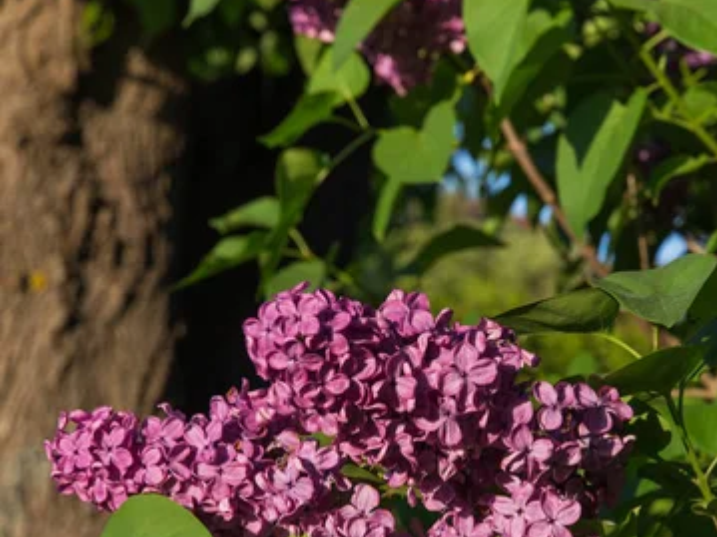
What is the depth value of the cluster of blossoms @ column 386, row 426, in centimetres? 71.6 cm
